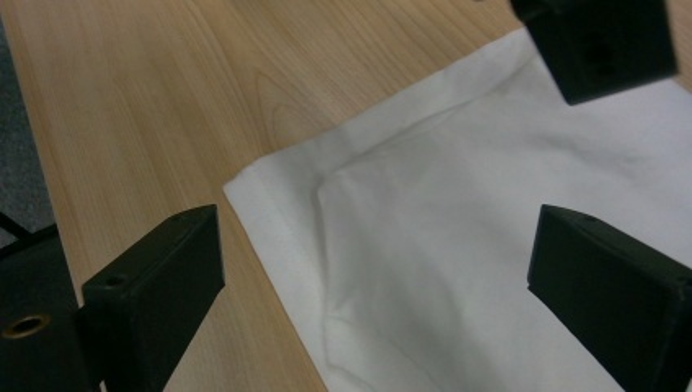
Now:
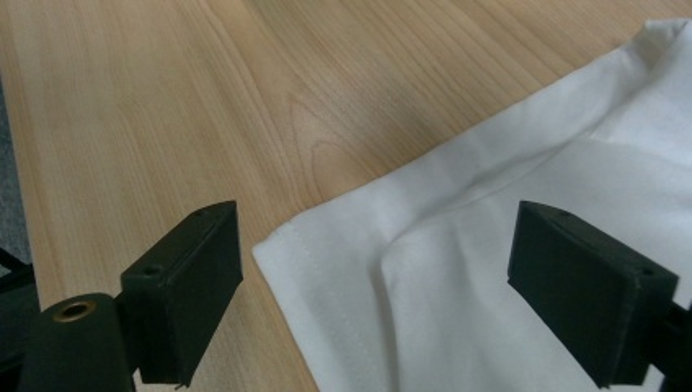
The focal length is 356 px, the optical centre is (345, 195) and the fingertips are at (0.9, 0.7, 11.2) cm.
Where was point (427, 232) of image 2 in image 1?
[357, 167]
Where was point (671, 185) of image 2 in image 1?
[543, 131]
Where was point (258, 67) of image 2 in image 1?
[230, 46]
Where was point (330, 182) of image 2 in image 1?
[286, 135]
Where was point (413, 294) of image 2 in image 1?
[342, 212]
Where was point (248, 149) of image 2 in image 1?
[221, 112]
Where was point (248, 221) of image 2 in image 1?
[221, 167]
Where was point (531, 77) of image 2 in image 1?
[454, 48]
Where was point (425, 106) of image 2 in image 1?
[366, 75]
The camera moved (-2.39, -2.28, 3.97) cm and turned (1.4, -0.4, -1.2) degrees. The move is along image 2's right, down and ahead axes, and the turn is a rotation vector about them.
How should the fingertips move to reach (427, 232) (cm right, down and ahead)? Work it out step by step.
Same point in image 1: (357, 167)
Lens distortion: small
Corrected for the turn = (357, 167) rotated by (-1.4, 0.4, 1.2) degrees = (360, 176)
Disparity in x = 360 - 427 = -67 px
Pixels from centre = 360 - 345 = 15 px
Depth = (focal length * move right - pixels from centre * move ahead) / disparity = (356 * (-2.39) - 15 * 3.97) / (-67) = (-850.84 - 59.55) / (-67) = -910.39 / (-67) = 13.6 cm
Right of the camera = (x - centre x) * depth / focal length = (427 - 345) * 13.6 / 356 = 3.1 cm
Down from the camera = (y - centre y) * depth / focal length = (232 - 195) * 13.6 / 356 = 1.4 cm
From the fingertips = (right, down, depth) - fingertips = (3.1, 1.4, 13.6) - (0.9, 0.7, 11.2) = (2.2, 0.7, 2.4) cm
Between the fingers? no
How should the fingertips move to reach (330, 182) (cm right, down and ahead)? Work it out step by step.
Same point in image 1: (286, 135)
Lens distortion: small
Corrected for the turn = (286, 135) rotated by (-1.4, 0.4, 1.2) degrees = (290, 143)
Disparity in x = 290 - 330 = -40 px
Pixels from centre = 290 - 345 = -55 px
Depth = (focal length * move right - pixels from centre * move ahead) / disparity = (356 * (-2.39) - (-55) * 3.97) / (-40) = (-850.84 - (-218.35)) / (-40) = -632.49 / (-40) = 15.8 cm
Right of the camera = (x - centre x) * depth / focal length = (330 - 345) * 15.8 / 356 = -0.7 cm
Down from the camera = (y - centre y) * depth / focal length = (182 - 195) * 15.8 / 356 = -0.6 cm
From the fingertips = (right, down, depth) - fingertips = (-0.7, -0.6, 15.8) - (0.9, 0.7, 11.2) = (-1.6, -1.3, 4.6) cm
Between the fingers? no
